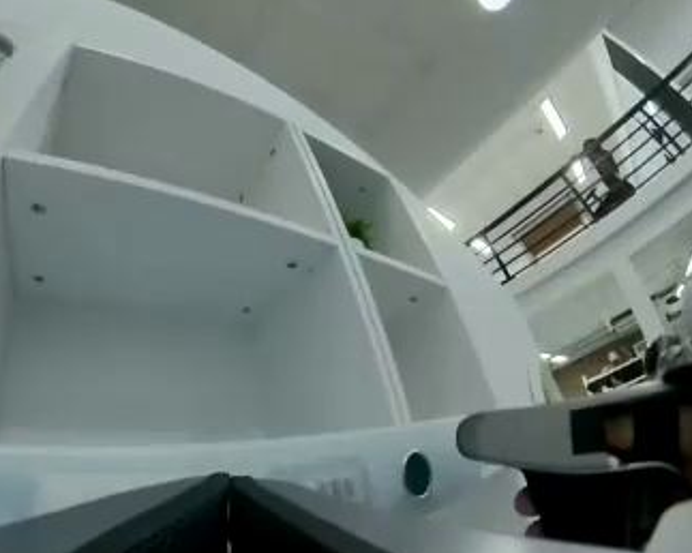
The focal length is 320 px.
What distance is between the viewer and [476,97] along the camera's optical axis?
12.831ft

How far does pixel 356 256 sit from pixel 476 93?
4324mm

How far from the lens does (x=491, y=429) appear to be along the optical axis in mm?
162

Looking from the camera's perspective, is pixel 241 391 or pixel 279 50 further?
pixel 279 50

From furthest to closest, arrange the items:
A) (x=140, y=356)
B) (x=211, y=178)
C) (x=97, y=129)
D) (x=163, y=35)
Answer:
(x=163, y=35), (x=211, y=178), (x=97, y=129), (x=140, y=356)

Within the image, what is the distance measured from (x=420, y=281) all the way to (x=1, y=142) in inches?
23.93

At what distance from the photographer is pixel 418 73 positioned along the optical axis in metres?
3.729

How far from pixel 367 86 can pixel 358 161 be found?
3657 millimetres

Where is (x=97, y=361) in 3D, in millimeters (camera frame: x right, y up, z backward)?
(-317, -108, -326)

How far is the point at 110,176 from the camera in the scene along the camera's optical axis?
0.785ft

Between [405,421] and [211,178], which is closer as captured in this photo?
[405,421]

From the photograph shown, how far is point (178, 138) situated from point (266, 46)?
11.205 feet

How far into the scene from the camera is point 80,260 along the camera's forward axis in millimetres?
289

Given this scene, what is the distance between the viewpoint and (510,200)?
5149mm

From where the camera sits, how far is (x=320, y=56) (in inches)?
133.00

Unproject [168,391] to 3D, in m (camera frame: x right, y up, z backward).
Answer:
(-0.237, -0.159, -0.379)

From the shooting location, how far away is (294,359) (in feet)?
1.490

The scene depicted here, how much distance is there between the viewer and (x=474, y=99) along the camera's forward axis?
3.946m

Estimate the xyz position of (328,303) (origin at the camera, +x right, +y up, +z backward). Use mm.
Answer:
(-21, -34, -430)

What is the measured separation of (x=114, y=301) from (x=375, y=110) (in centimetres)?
431.7

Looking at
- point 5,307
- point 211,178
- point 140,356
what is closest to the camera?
point 5,307

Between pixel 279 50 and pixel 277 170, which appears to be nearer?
pixel 277 170

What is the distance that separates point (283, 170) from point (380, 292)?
27.3cm
